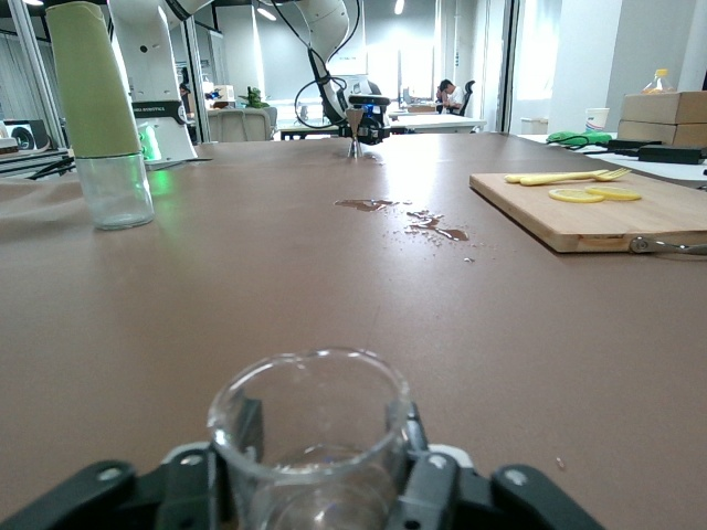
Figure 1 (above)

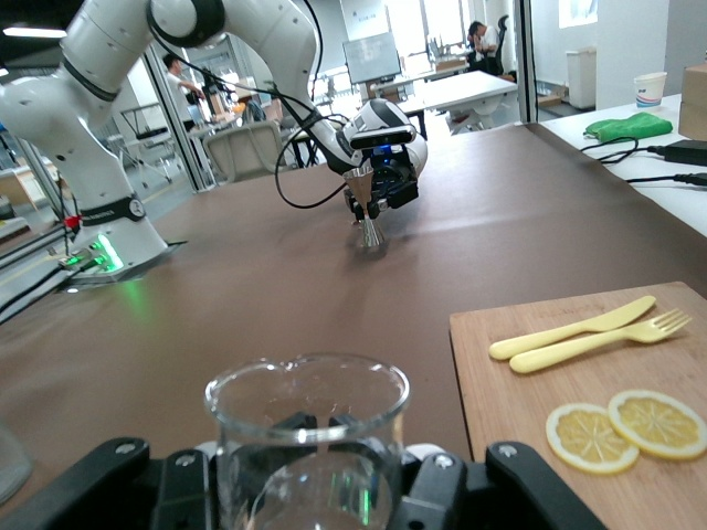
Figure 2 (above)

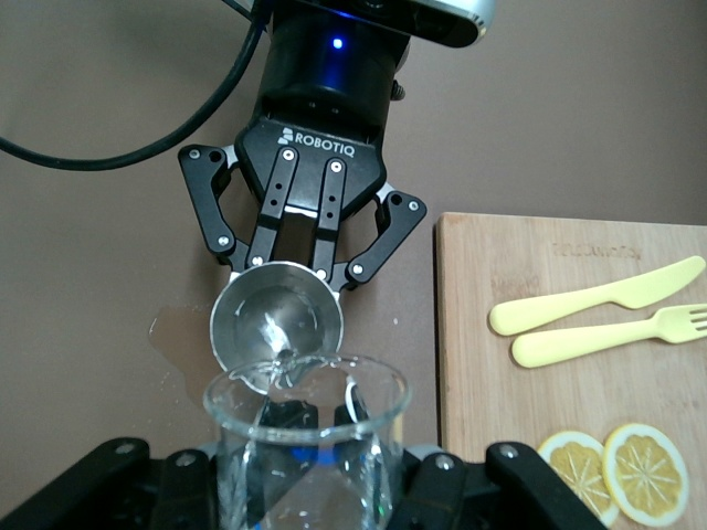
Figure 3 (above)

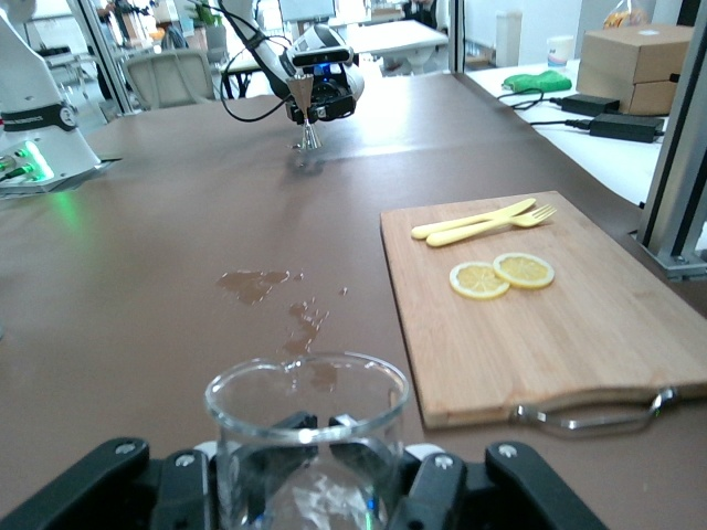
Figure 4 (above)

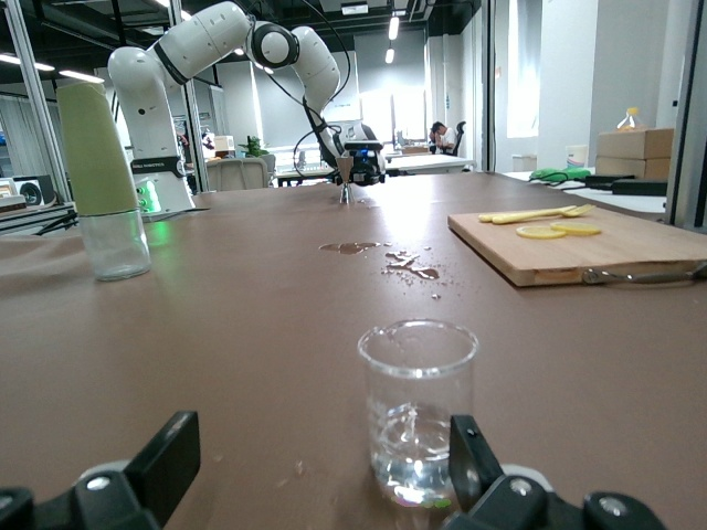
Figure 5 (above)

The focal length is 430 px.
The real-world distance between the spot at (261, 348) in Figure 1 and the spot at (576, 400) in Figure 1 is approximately sixteen centimetres.
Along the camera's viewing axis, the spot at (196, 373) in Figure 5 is twenty-nine centimetres out.
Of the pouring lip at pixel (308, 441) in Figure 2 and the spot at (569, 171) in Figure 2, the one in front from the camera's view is the pouring lip at pixel (308, 441) in Figure 2.
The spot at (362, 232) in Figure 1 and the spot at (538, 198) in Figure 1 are twenty-one centimetres apart.
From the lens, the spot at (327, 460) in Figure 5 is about twenty centimetres away.
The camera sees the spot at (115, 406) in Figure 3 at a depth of twenty-eight centimetres.
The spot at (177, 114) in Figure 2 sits one hundred forty-seven centimetres from the camera.
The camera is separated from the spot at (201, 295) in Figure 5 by forty-five centimetres.
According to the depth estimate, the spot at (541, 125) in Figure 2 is one hundred twenty-eight centimetres from the camera.
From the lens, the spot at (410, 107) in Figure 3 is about thirty-seven centimetres away.
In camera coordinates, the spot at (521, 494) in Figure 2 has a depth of nine centimetres.
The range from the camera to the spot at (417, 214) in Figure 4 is fifty-five centimetres.
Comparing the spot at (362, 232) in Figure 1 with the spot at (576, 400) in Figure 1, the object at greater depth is the spot at (362, 232) in Figure 1.
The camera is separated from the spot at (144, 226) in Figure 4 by sixty-seven centimetres.
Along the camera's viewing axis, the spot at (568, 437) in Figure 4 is twenty-nine centimetres out.
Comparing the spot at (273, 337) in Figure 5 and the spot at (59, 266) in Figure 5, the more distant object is the spot at (59, 266) in Figure 5.
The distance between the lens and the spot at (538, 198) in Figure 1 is forty-nine centimetres.
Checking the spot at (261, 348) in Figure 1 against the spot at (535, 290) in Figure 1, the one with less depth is the spot at (261, 348) in Figure 1.
